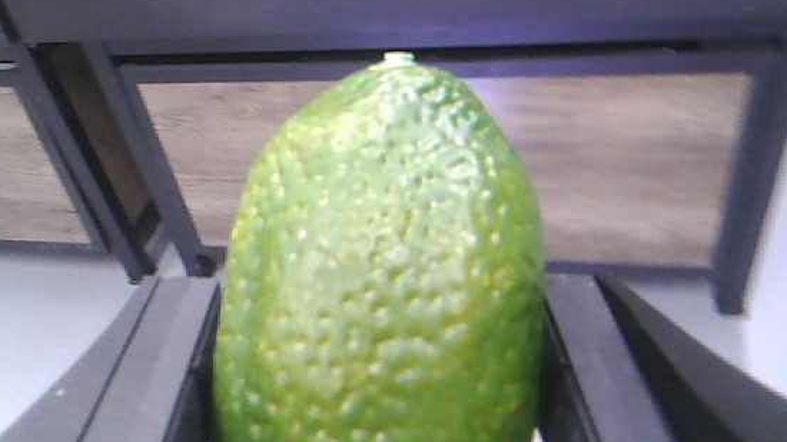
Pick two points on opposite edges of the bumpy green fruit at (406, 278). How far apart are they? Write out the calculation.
Real size ≈ 5.0 cm
Opposite edges: (225, 278), (541, 278)
Size in the image = 541 - 225 = 316 px
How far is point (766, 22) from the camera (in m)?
0.897
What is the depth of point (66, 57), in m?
1.244
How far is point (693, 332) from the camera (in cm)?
122.5
